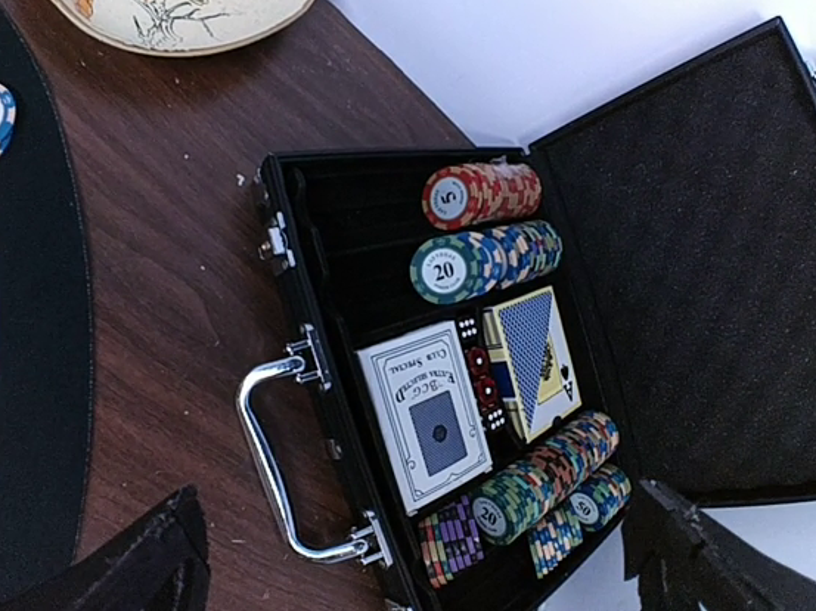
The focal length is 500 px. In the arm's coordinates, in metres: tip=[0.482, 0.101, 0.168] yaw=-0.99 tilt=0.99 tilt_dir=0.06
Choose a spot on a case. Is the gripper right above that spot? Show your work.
Case: pixel (524, 347)
Going straight down, the gripper lands at: (222, 477)
Offset right in the picture ≈ 0.176 m
Offset up in the picture ≈ 0.079 m
Picture right, in the arm's axes = (cos(yaw), sin(yaw)) = (cos(-0.99), sin(-0.99)) = (0.549, -0.836)
Picture up, in the arm's axes = (-sin(yaw), cos(yaw)) = (0.836, 0.549)
Move = offset right * picture right + offset up * picture up = 0.176 * (0.549, -0.836) + 0.079 * (0.836, 0.549) = (0.163, -0.104) m
Goal = tip + move = (0.482, 0.101) + (0.163, -0.104) = (0.645, -0.003) m
Distance to move = sqrt(0.163^2 + (-0.104)^2) = 0.193 m
Lined up (within 0.02 m)? 0.193 >= 0.02, so no
